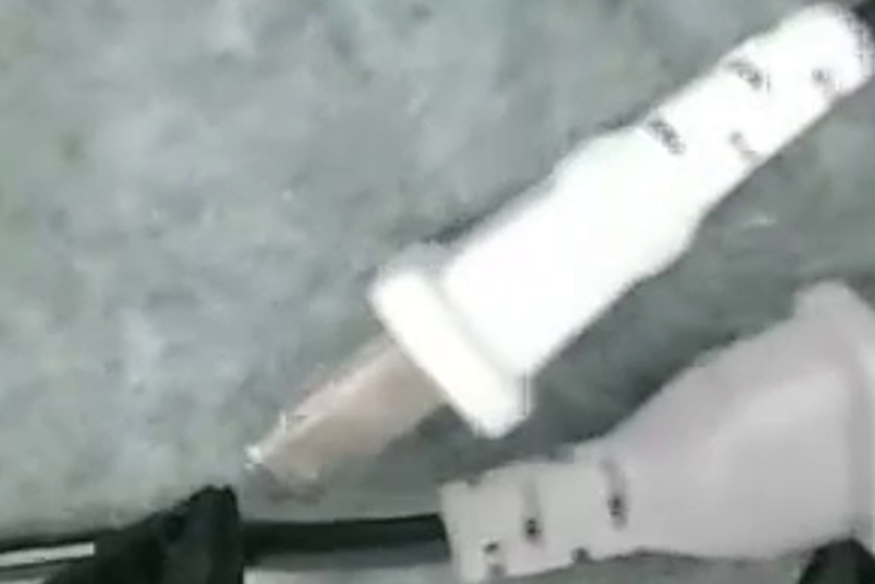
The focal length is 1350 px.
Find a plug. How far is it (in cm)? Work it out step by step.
Location: (768, 438)
Endpoints: (742, 340), (755, 559)
Apparent size = √((755 - 742)² + (559 - 340)²) = 219 px
Actual size ≈ 1.9 cm
Depth = focal length × actual size / apparent size = 1350 × 1.9 / 219 = 11.7 cm
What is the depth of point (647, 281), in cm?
11.1
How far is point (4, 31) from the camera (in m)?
0.103
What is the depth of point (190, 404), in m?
0.117
